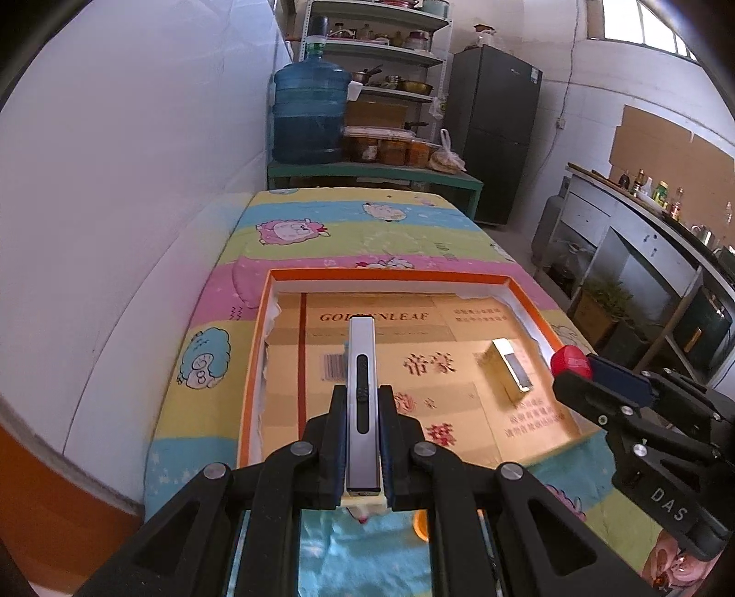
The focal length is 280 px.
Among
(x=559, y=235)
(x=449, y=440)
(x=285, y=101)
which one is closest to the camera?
(x=449, y=440)

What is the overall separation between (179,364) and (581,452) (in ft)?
1.279

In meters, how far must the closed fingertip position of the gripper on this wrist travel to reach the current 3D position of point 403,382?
0.107

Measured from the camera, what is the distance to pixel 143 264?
181 millimetres

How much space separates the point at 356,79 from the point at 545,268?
1742mm

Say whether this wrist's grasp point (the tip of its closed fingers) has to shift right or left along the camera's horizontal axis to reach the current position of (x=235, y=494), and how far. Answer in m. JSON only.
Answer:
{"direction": "left", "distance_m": 0.033}

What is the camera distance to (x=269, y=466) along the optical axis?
0.209 ft

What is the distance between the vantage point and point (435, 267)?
0.392m

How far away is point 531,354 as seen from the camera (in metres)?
0.272

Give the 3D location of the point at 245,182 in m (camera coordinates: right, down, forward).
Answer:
(-0.261, -0.305, 0.528)

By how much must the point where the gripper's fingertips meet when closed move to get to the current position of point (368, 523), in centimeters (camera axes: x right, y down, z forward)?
(0.3, 9.5, 1.6)

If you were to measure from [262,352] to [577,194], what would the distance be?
1547 mm

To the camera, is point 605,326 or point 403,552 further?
point 605,326

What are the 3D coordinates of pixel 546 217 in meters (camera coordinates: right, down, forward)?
(1.177, -0.661, 1.446)

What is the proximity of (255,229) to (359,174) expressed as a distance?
0.595 meters

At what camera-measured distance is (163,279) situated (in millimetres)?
219

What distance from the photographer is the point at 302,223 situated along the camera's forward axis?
18.53 inches

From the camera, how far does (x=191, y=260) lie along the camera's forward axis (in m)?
0.285

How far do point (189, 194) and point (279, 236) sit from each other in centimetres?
17.9

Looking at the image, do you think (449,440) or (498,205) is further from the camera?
(498,205)

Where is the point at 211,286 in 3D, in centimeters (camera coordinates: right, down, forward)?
(-19.0, -4.2, 31.4)

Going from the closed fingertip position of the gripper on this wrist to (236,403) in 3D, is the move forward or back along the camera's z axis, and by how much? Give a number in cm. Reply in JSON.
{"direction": "forward", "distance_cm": 7.0}

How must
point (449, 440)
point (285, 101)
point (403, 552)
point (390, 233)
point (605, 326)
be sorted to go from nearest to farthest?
1. point (403, 552)
2. point (449, 440)
3. point (390, 233)
4. point (285, 101)
5. point (605, 326)

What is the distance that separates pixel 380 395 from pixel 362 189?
2.188 ft

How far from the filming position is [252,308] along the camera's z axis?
0.288 m

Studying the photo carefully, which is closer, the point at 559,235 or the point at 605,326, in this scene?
the point at 605,326

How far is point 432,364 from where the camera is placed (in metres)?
0.248
